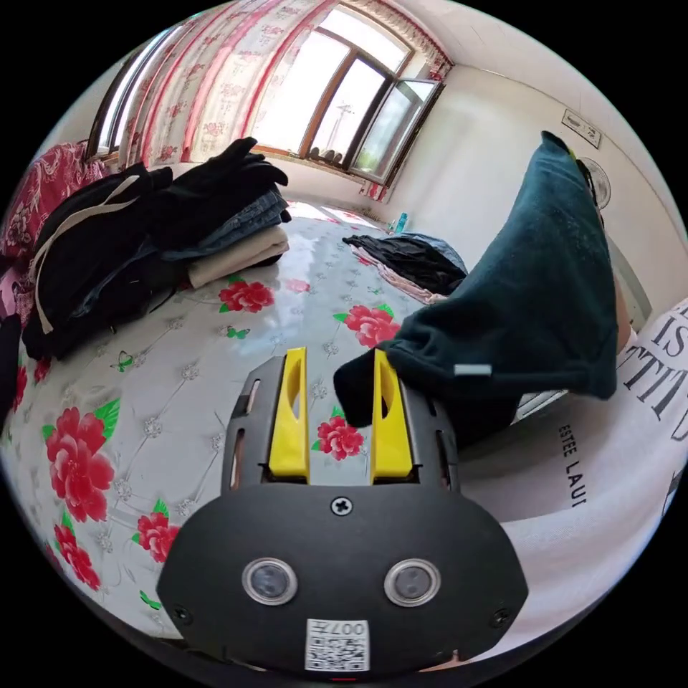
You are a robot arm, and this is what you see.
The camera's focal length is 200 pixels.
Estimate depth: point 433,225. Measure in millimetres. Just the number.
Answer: 1614
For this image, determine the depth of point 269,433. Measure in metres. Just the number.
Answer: 0.069
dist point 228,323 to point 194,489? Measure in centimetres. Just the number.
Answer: 30.2
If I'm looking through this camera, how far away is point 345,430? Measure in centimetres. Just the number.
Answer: 30.9
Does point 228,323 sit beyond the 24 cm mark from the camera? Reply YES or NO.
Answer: YES
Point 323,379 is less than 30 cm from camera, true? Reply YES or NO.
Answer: NO
